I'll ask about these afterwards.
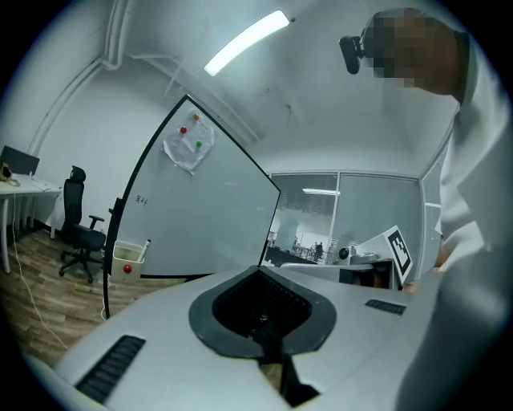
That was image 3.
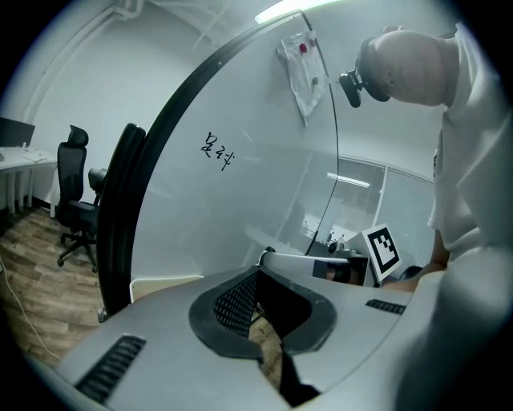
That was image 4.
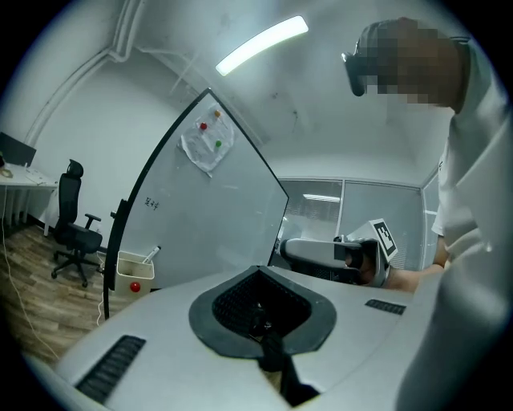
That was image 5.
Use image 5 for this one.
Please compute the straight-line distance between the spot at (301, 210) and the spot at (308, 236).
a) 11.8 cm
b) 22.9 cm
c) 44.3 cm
c
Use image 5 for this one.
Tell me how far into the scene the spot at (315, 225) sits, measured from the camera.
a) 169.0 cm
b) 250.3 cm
a
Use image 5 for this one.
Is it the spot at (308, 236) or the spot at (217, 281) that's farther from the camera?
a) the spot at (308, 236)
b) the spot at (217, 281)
a
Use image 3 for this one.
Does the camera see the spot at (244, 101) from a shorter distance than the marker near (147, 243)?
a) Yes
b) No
b
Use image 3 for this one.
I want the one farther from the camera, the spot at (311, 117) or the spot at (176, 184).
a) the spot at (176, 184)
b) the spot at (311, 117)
b
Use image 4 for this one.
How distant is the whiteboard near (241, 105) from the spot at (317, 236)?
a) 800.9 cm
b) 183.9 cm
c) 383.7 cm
b
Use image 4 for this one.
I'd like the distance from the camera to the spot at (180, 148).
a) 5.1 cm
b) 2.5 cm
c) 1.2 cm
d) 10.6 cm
d
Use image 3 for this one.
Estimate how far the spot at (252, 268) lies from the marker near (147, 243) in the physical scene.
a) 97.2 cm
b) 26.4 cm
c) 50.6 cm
c
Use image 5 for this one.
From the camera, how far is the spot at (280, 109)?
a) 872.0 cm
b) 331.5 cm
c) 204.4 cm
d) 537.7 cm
c
